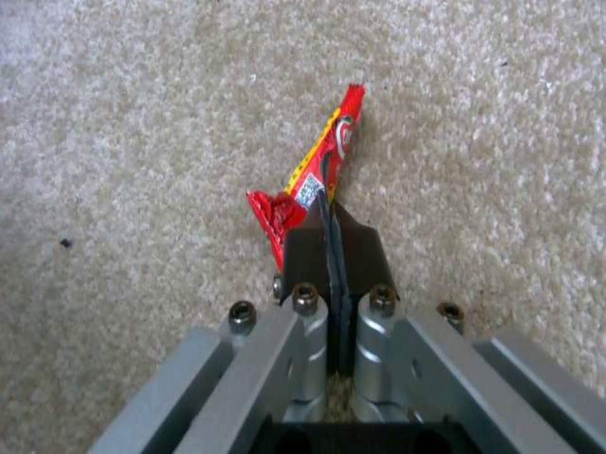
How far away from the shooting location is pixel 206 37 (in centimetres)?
17.4

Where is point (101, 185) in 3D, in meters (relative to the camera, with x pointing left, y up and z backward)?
(0.096, 0.015, -0.145)

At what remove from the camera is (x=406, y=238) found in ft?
0.393

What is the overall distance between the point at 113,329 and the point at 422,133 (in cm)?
14.2

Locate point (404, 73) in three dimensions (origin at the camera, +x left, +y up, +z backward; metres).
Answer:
(-0.049, 0.056, -0.149)

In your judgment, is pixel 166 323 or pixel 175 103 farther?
pixel 175 103

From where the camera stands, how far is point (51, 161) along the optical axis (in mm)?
153

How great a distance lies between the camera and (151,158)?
14.7cm

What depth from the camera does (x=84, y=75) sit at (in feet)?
0.569

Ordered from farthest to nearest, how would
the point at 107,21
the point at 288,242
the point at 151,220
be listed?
the point at 107,21
the point at 151,220
the point at 288,242

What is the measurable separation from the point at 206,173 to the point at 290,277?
66mm

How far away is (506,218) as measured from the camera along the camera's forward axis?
118 millimetres

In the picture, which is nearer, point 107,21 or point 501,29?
point 501,29

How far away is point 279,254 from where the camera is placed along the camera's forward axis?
0.395ft

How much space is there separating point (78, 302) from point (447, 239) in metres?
0.149

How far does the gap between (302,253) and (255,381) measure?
0.047 metres

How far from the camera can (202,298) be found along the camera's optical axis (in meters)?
0.120

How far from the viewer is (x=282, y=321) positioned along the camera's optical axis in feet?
0.262

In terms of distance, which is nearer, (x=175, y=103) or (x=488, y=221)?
(x=488, y=221)

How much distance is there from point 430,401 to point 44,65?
0.238m

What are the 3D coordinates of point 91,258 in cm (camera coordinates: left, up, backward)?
(9.2, -1.0, -13.1)

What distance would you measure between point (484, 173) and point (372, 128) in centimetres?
4.8

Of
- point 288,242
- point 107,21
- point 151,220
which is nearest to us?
point 288,242
